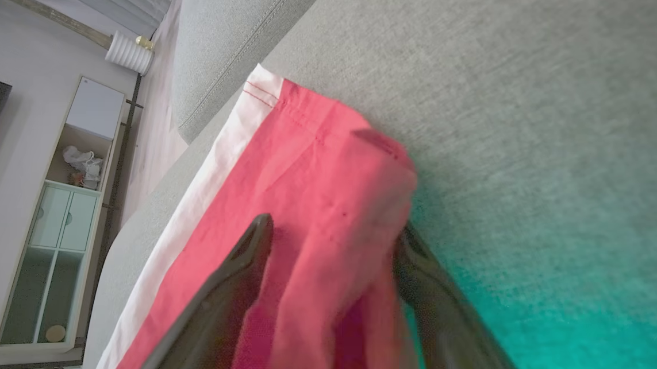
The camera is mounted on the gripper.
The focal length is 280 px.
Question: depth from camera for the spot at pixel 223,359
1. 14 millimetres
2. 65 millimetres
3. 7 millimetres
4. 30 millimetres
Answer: 2

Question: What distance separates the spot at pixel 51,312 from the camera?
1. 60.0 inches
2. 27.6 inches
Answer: 1

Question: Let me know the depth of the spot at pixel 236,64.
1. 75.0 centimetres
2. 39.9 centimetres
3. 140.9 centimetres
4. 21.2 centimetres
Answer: 2

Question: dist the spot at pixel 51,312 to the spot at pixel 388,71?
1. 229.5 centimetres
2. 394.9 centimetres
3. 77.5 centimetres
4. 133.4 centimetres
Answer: 1

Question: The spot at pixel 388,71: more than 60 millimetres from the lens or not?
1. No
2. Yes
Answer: 2

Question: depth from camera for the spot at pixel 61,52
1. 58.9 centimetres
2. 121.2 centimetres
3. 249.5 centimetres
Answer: 3

